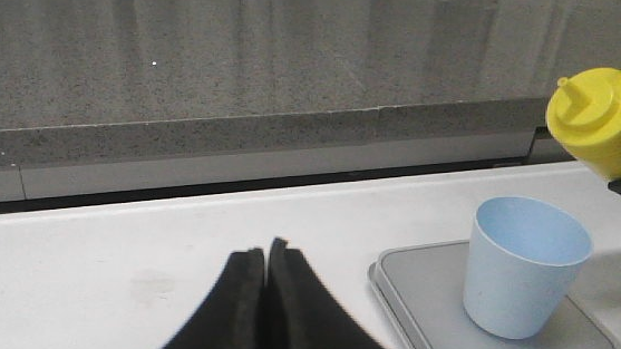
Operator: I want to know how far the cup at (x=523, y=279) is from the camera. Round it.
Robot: 14 in
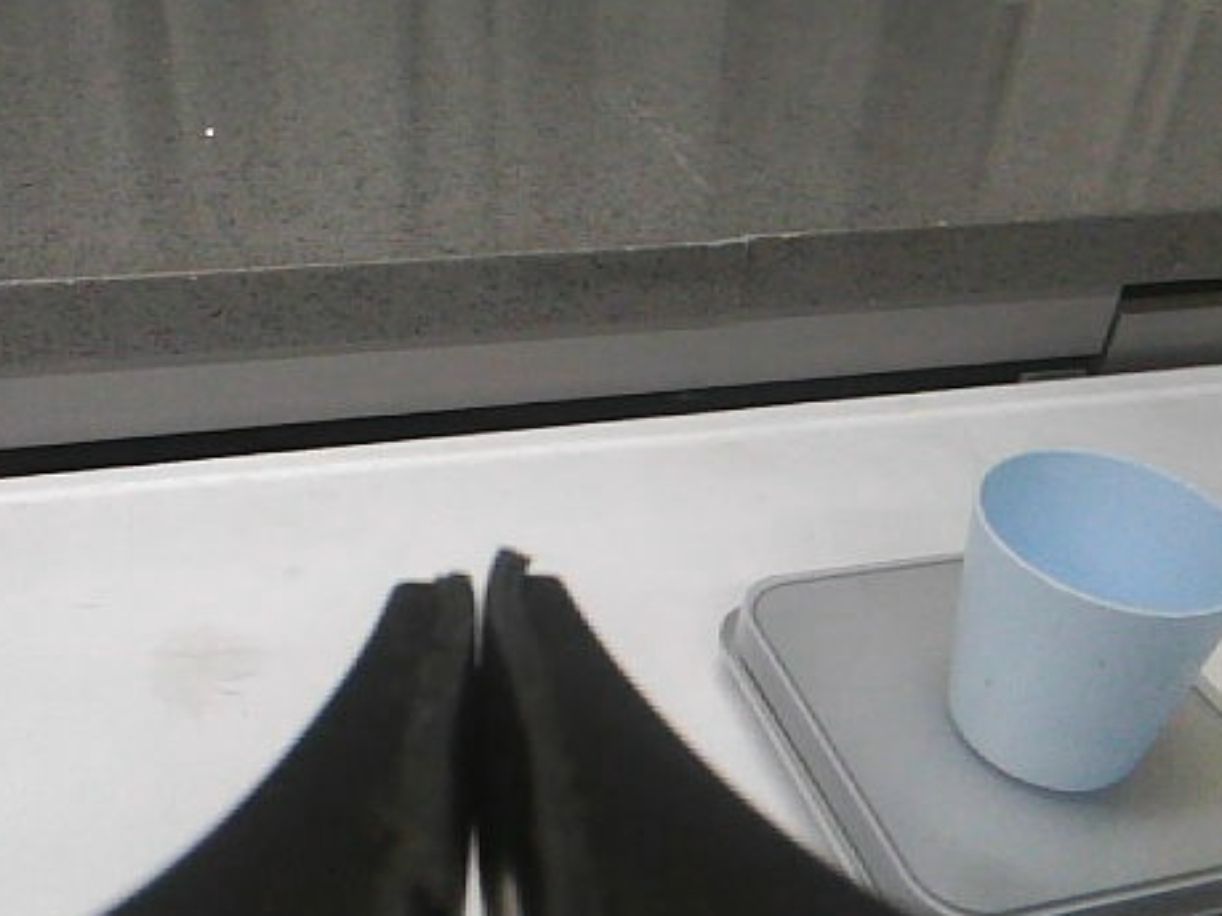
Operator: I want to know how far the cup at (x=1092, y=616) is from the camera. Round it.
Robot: 14 in
